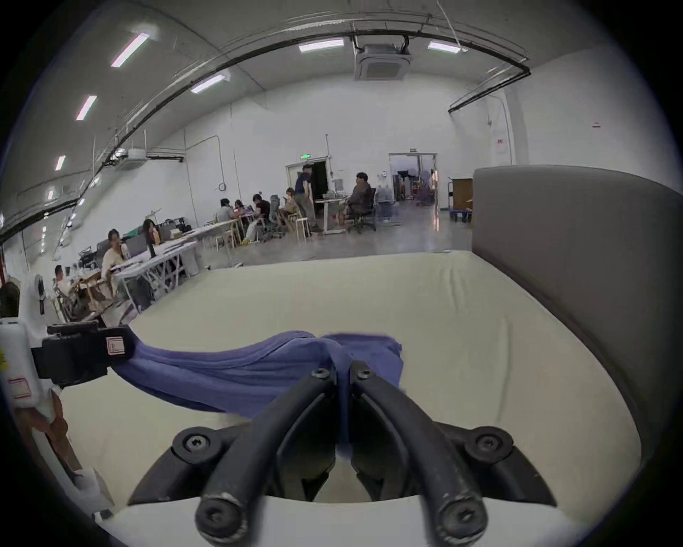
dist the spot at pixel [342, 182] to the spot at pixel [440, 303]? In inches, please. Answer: 255.1 in.
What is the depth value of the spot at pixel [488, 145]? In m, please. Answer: 5.148 m.
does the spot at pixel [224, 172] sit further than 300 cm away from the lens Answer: Yep.
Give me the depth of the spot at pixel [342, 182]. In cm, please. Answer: 631.1 cm.
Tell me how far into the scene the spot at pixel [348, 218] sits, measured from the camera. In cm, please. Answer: 435.0 cm.
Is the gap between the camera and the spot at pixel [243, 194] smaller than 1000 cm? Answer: Yep.
